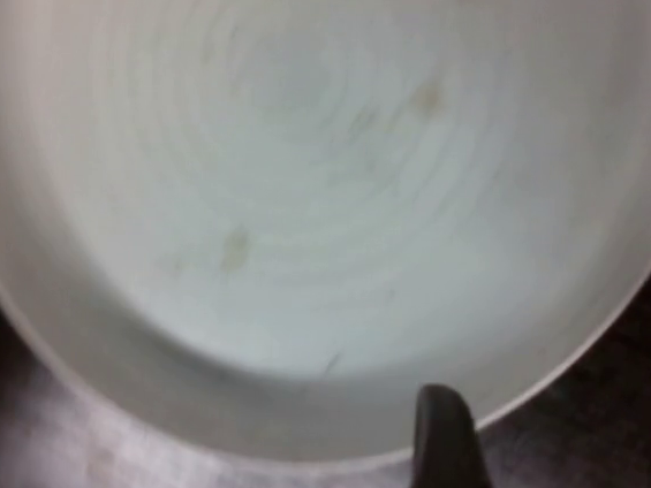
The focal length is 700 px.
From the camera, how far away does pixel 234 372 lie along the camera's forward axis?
0.200 meters

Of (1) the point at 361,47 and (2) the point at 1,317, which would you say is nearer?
(1) the point at 361,47

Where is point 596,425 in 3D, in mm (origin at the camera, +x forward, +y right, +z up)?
(176, 67, -45)

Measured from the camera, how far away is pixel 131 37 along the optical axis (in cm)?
19.8

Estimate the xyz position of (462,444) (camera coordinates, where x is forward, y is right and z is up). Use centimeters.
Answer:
(9.4, 1.8, -2.7)

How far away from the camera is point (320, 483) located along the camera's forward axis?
19.7 cm

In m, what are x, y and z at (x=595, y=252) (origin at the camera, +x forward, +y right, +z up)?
(0.172, 0.065, -0.002)

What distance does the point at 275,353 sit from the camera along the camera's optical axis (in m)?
0.197

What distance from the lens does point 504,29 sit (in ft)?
0.564

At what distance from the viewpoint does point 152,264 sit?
0.668ft

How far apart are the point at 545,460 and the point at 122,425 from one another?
0.122m

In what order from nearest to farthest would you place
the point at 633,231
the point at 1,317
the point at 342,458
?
the point at 633,231 < the point at 342,458 < the point at 1,317

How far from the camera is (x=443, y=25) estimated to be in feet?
0.576

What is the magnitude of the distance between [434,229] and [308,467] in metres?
0.074

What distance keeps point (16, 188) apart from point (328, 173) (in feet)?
0.321

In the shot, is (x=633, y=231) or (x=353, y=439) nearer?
(x=633, y=231)

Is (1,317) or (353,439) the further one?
(1,317)

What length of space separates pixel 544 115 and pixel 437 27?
0.034 metres

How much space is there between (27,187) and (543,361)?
0.156 meters

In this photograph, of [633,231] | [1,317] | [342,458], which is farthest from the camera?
[1,317]

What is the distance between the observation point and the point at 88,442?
0.709 ft

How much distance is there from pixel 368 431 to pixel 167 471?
0.064 m

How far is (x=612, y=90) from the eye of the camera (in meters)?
0.167
